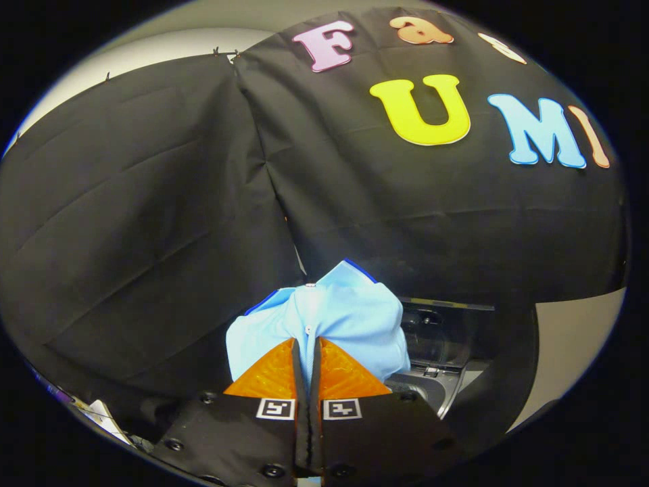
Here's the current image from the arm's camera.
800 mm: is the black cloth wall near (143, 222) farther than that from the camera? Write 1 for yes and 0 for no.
0
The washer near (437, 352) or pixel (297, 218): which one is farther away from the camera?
Pixel (297, 218)
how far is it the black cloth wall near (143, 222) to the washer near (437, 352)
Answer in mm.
About 851 mm
